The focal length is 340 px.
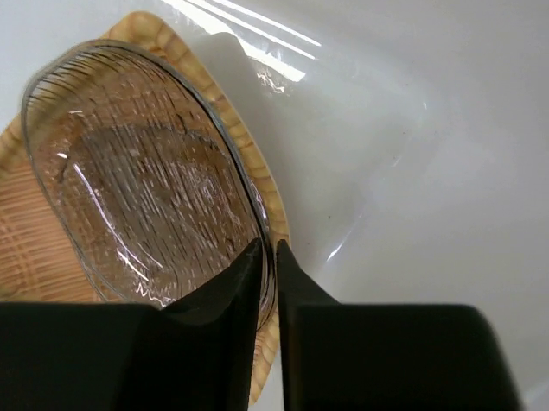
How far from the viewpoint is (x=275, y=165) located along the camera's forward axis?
0.201 metres

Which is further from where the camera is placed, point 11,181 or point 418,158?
point 11,181

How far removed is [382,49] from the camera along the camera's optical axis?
0.532ft

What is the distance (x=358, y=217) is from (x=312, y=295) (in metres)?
0.126

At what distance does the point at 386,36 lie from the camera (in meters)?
0.160

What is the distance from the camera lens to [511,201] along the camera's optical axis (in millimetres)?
178

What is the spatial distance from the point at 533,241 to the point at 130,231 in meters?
0.226

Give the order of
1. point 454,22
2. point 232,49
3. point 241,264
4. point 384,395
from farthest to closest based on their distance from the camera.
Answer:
point 232,49 > point 454,22 > point 241,264 > point 384,395

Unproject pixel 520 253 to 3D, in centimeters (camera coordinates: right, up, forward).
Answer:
(13.9, -2.7, 18.7)

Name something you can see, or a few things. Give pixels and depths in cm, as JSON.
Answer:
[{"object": "woven plate", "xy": [33, 248], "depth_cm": 22.0}]

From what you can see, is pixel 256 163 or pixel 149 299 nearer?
pixel 256 163

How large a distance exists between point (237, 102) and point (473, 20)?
123 millimetres

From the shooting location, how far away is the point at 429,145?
0.178 metres

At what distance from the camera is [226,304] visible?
0.258 ft

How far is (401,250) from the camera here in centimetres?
20.4

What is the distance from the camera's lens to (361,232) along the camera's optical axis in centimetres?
20.6

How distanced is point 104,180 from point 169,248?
5.2 cm

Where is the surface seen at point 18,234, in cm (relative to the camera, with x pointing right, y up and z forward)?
(-16.1, -1.8, 21.5)
